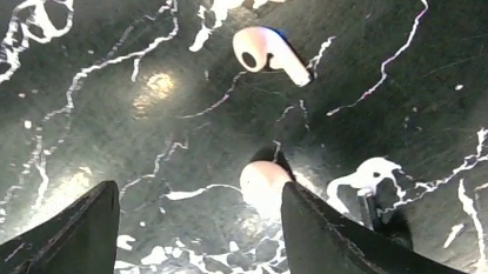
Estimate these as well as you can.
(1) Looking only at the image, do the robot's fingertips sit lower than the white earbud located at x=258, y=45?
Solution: yes
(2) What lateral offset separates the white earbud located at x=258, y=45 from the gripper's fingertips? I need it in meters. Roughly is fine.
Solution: right 0.02
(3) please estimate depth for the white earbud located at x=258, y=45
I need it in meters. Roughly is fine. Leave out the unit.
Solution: 0.17
